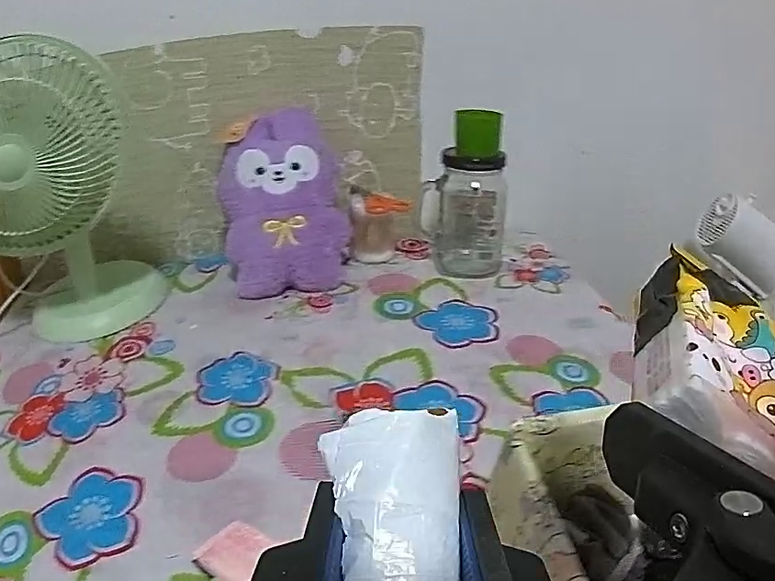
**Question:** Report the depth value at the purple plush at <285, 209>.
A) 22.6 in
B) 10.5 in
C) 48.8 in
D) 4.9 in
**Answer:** A) 22.6 in

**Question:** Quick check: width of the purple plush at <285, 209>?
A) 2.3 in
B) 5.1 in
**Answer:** B) 5.1 in

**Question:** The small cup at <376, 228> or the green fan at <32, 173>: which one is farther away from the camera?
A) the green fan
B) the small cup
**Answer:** B) the small cup

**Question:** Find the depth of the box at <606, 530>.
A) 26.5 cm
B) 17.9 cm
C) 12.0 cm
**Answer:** A) 26.5 cm

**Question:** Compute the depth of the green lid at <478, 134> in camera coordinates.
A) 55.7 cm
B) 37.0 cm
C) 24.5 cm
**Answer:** A) 55.7 cm

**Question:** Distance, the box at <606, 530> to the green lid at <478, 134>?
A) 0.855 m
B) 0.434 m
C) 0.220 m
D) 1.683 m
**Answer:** B) 0.434 m

